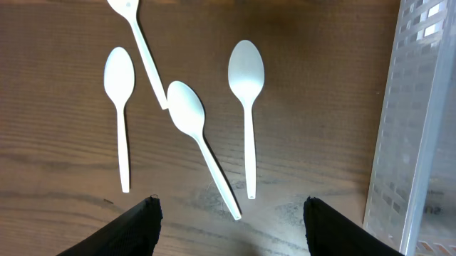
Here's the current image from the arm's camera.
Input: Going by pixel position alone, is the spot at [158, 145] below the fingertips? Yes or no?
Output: no
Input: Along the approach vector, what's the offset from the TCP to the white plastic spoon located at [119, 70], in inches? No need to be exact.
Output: roughly 8 in
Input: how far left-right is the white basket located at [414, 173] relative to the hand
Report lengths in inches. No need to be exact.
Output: 5 in to the right
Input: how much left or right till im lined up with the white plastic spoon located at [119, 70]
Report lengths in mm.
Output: 124 mm to the left
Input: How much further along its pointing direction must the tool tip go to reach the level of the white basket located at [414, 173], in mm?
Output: roughly 53 mm
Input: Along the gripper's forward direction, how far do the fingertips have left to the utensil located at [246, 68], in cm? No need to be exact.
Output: roughly 17 cm
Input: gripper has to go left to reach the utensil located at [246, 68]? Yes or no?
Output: no
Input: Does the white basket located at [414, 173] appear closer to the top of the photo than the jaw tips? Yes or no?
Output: yes
